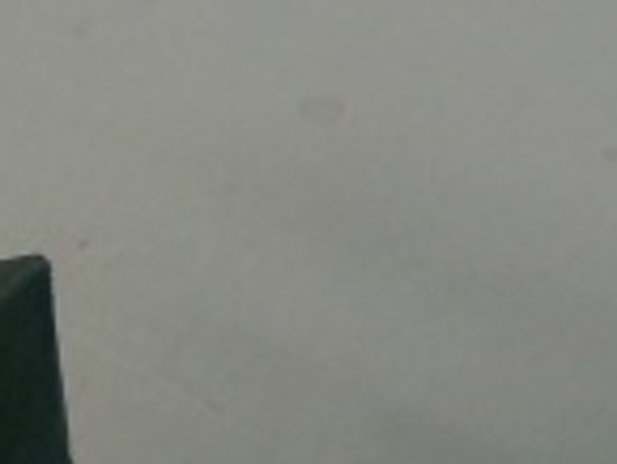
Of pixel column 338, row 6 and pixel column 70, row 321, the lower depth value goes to pixel column 70, row 321.
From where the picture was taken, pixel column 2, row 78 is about 20.8 cm away.
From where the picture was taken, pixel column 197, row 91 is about 19.7 cm away.
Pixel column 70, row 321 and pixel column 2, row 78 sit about 6.7 cm from each other.
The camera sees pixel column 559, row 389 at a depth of 14.7 cm.
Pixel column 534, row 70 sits 18.5 cm from the camera.
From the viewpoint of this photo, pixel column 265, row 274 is 16.8 cm away.
